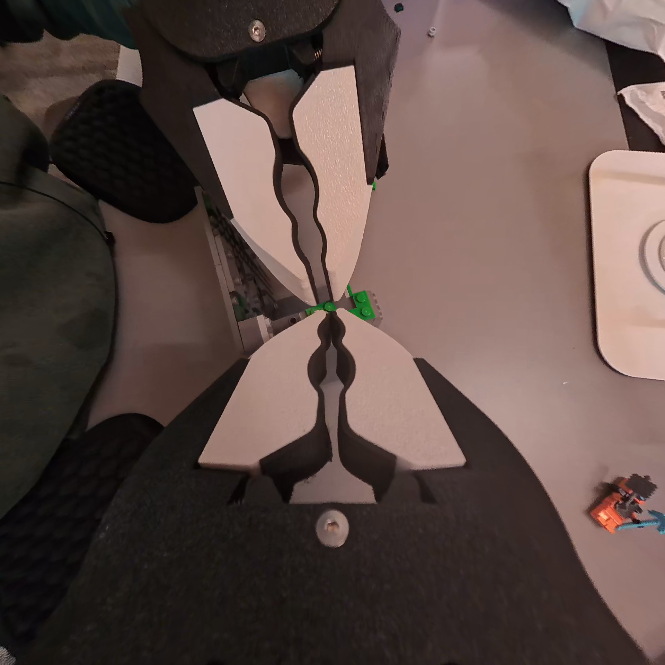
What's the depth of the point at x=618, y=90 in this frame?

12 in.

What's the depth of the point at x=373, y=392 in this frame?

3 in.

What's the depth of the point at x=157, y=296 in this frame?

11 in.

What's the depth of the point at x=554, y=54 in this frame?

12 in.

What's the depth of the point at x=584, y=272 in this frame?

10 in.

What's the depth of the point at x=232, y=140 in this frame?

4 in.

